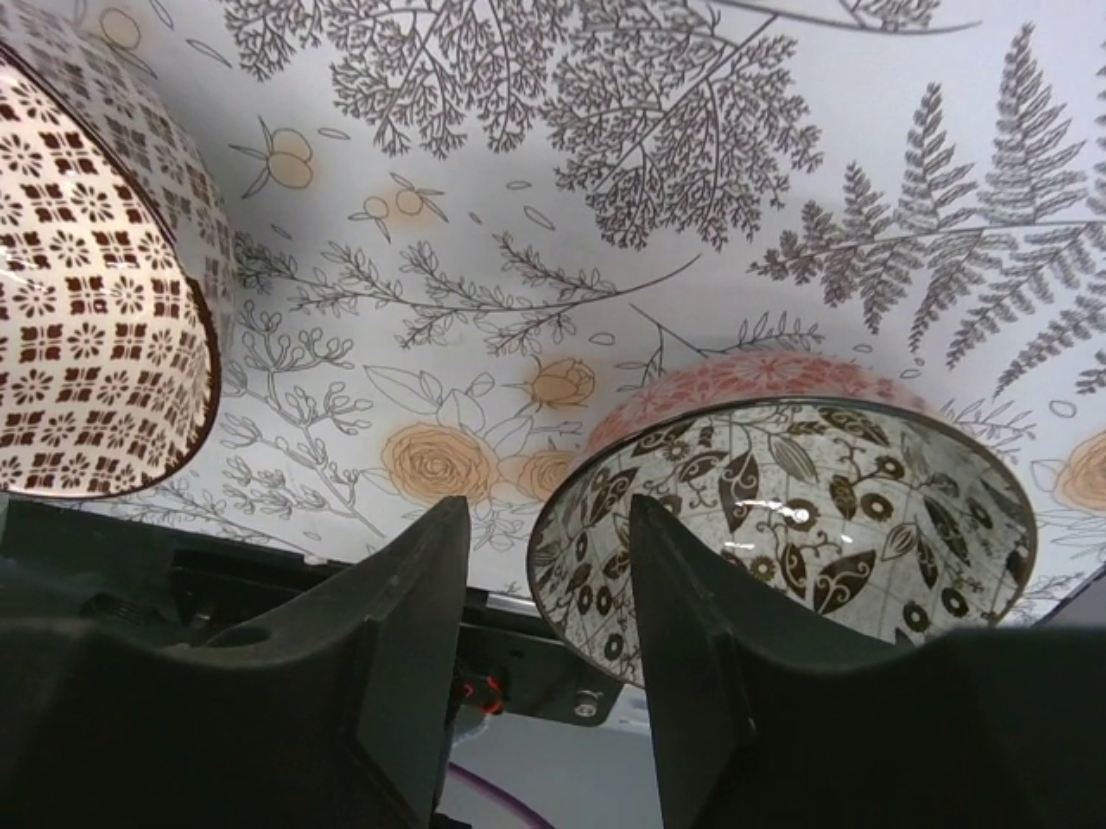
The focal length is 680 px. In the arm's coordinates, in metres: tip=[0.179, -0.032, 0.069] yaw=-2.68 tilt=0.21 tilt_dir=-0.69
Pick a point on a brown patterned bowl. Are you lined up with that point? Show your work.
Brown patterned bowl: at (109, 327)
Going straight down, the gripper lands at: (568, 357)
Offset right in the image: about -0.122 m
Offset up in the image: about 0.016 m
Image right, in the arm's axes = (cos(yaw), sin(yaw)) = (cos(-2.68), sin(-2.68)) = (-0.895, -0.445)
Image up, in the arm's axes = (-sin(yaw), cos(yaw)) = (0.445, -0.895)
Move = offset right * image right + offset up * image up = -0.122 * (-0.895, -0.445) + 0.016 * (0.445, -0.895) = (0.116, 0.040) m
Target = tip + move = (0.179, -0.032) + (0.116, 0.040) = (0.295, 0.008) m
Distance to move = sqrt(0.116^2 + 0.040^2) = 0.123 m
Lined up (within 0.02 m)? 0.123 >= 0.02, so no
